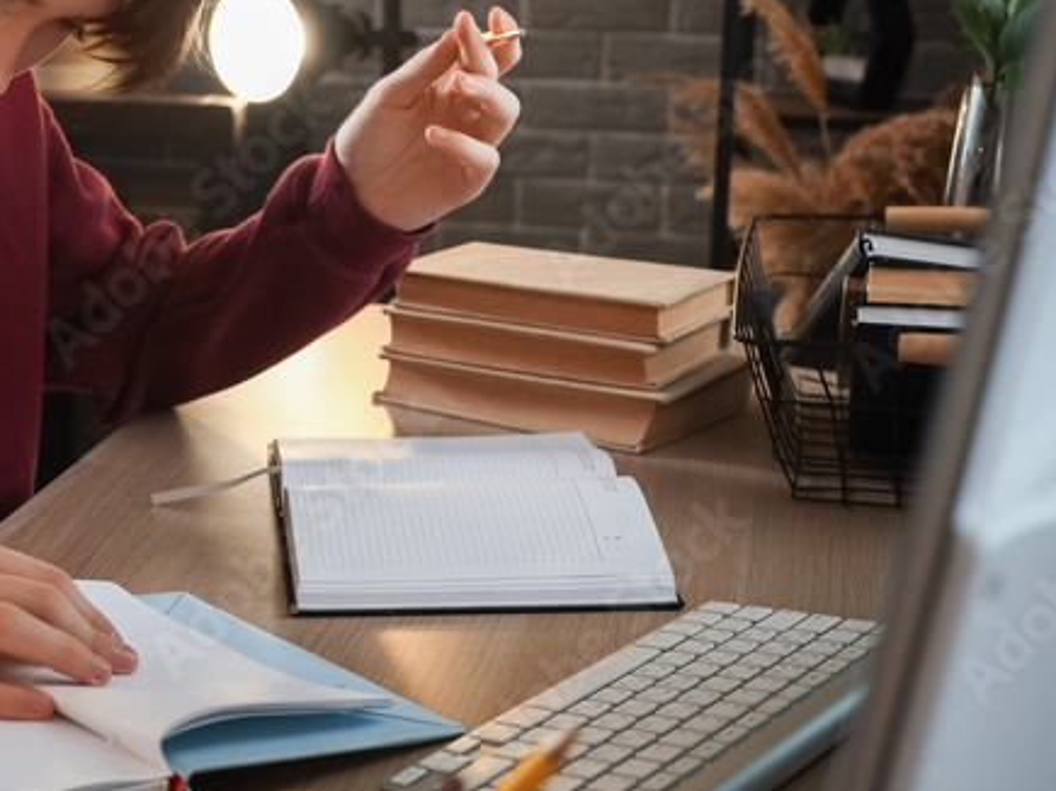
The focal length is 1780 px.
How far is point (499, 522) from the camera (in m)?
1.035
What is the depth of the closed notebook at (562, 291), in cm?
128.3
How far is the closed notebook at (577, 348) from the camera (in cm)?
127.1
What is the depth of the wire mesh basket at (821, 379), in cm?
114.5
